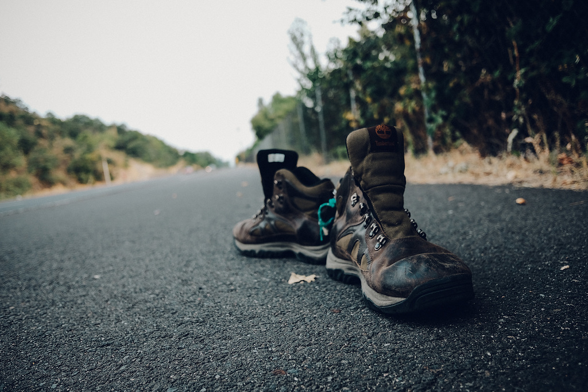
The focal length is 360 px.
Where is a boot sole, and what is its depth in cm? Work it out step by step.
Pixel: (414, 298)
Opposite edges: (327, 274), (471, 298)
Size in pixels = √((471 - 327)² + (298 - 274)²) = 146 px
Actual size ≈ 16.4 cm
Distance = focal length · actual size / size in pixels = 360 · 16.4 / 146 = 40.4 cm
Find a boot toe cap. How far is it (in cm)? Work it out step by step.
Pixel: (418, 272)
Opposite edges: (374, 283), (463, 263)
Size in pixels = √((463 - 374)² + (283 - 263)²) = 91 px
Actual size ≈ 10.6 cm
Distance = focal length · actual size / size in pixels = 360 · 10.6 / 91 = 41.9 cm
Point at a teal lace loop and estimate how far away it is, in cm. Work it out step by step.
Pixel: (331, 213)
Opposite edges: (320, 240), (332, 198)
Size in pixels = √((332 - 320)² + (240 - 198)²) = 44 px
Actual size ≈ 7.6 cm
Distance = focal length · actual size / size in pixels = 360 · 7.6 / 44 = 62.2 cm
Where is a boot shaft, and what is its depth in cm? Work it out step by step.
Pixel: (381, 175)
Opposite edges: (369, 127), (398, 237)
Size in pixels = √((398 - 369)² + (237 - 127)²) = 114 px
Actual size ≈ 15.1 cm
Distance = focal length · actual size / size in pixels = 360 · 15.1 / 114 = 47.7 cm
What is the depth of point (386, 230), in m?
0.476
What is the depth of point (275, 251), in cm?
69.3
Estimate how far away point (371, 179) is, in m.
0.482
